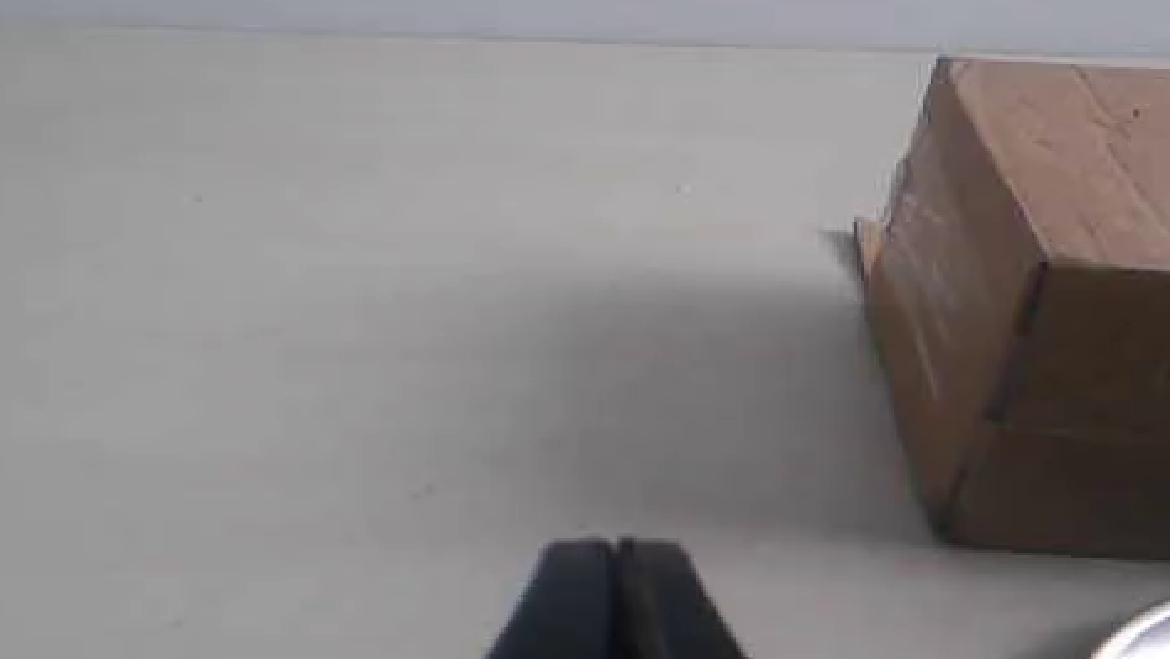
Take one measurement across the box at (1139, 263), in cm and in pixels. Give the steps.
Real size: about 16.0 cm
Endpoints: (1124, 553), (1150, 73)
Size in the image = sqrt((1150 - 1124)^2 + (553 - 73)^2) = 481 px
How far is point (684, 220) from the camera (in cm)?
51.7
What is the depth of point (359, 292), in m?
0.459
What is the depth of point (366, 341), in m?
0.434
